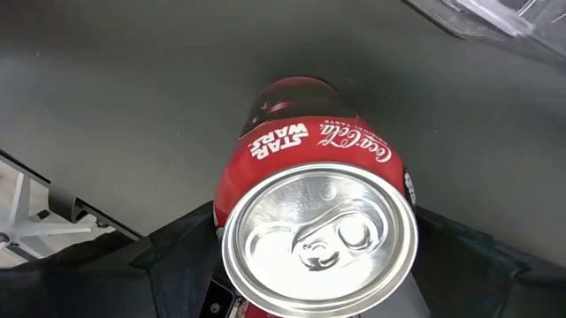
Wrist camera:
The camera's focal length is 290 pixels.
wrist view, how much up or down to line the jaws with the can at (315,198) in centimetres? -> 1.6 up
